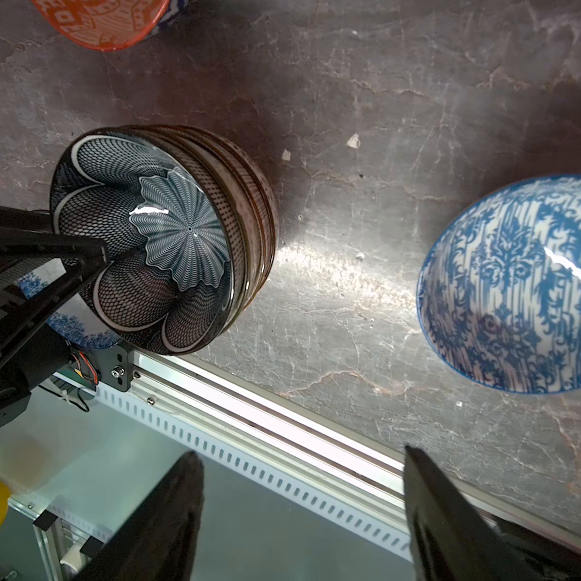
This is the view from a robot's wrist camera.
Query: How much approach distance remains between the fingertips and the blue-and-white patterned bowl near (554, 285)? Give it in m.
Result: 0.122 m
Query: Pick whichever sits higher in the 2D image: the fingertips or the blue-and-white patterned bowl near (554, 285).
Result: the blue-and-white patterned bowl near (554, 285)
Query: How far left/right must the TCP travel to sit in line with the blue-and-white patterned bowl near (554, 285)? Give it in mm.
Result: 159 mm right
